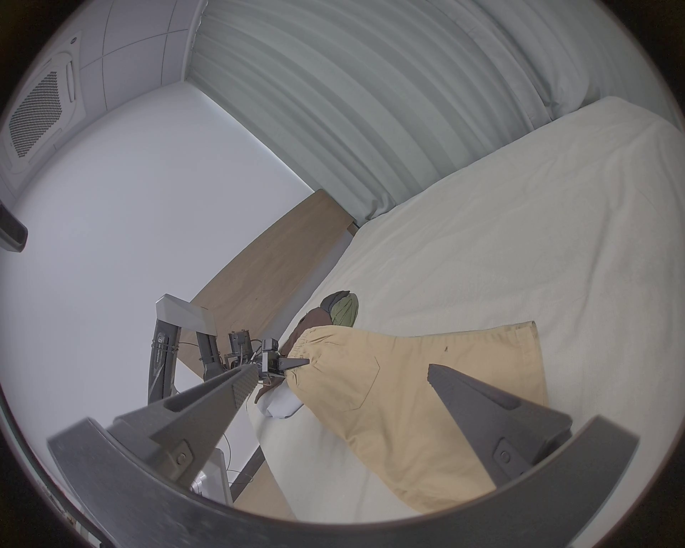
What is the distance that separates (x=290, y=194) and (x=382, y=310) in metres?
1.23

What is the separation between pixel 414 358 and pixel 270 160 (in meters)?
1.66

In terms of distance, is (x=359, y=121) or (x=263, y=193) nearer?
(x=359, y=121)

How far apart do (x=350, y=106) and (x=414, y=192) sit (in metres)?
0.68

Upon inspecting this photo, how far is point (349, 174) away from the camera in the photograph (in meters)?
1.24

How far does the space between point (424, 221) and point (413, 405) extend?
695mm

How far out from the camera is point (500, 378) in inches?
6.25

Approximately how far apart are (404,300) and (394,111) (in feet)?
3.48

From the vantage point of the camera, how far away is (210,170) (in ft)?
3.43

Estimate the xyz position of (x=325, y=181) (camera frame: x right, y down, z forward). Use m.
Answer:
(-0.122, -0.724, 1.348)

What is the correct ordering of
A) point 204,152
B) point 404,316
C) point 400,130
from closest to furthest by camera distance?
1. point 404,316
2. point 400,130
3. point 204,152

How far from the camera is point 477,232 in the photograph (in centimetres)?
41.6

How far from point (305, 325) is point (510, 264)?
0.66 m

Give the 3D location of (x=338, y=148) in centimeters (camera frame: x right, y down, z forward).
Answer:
(-2.5, -87.8, 114.5)

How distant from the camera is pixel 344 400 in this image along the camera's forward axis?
301 mm

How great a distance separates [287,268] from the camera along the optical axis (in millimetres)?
1125

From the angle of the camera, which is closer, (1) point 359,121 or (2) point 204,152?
(1) point 359,121

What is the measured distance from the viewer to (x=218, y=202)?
1.04m

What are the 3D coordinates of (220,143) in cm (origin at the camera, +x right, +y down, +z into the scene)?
(-96.2, -103.9, 111.3)

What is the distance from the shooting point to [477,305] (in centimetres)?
28.6

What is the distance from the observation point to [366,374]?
1.066 ft

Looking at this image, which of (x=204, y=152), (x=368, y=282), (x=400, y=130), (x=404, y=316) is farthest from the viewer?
(x=204, y=152)

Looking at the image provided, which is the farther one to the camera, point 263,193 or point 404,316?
point 263,193
